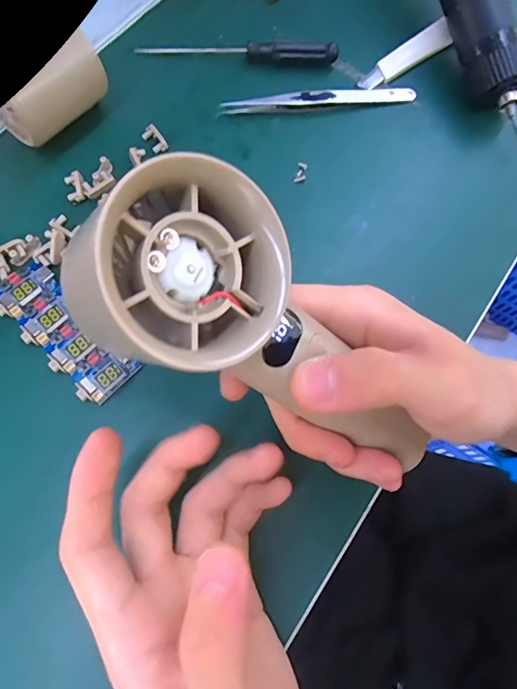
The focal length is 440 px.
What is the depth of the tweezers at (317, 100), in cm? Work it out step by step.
Opposite edges: (218, 107), (415, 92)
Real size across the line of sight ≈ 12.8 cm
Apparent size = √((415 - 218)² + (107 - 92)²) = 198 px
Distance = focal length × real size / apparent size = 440 × 12.8 / 198 = 28.4 cm
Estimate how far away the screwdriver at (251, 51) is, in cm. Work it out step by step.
Opposite edges: (134, 50), (339, 55)
Real size across the line of sight ≈ 13.7 cm
Apparent size = √((339 - 134)² + (55 - 50)²) = 205 px
Distance = focal length × real size / apparent size = 440 × 13.7 / 205 = 29.4 cm
